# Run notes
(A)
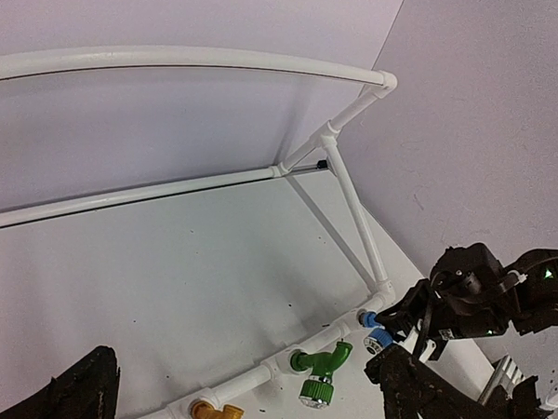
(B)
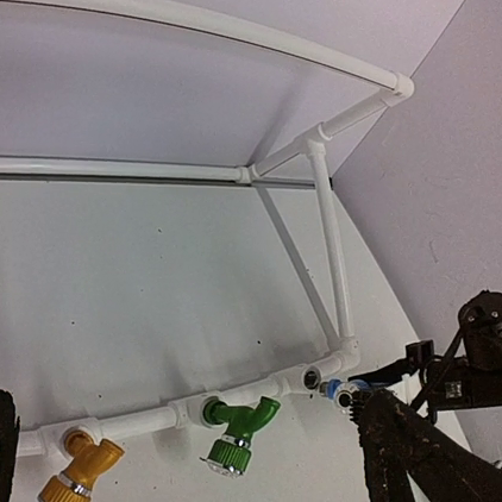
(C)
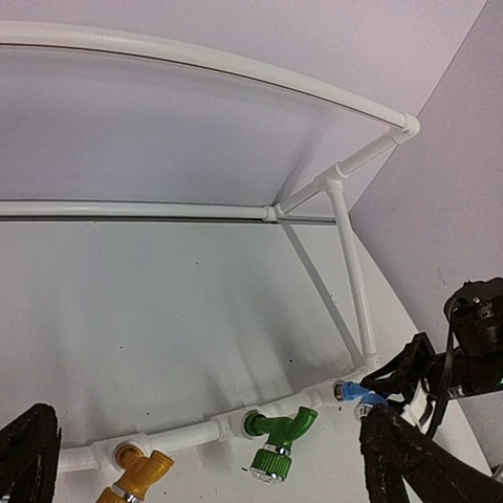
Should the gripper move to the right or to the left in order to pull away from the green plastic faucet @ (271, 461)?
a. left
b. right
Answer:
a
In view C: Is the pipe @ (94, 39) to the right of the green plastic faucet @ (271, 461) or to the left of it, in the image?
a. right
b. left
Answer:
b
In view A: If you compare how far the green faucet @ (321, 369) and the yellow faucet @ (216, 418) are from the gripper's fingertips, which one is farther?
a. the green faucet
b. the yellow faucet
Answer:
a
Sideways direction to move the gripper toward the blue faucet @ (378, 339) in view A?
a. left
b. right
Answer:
b
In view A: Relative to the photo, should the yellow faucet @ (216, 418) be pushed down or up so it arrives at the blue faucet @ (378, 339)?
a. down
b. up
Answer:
b
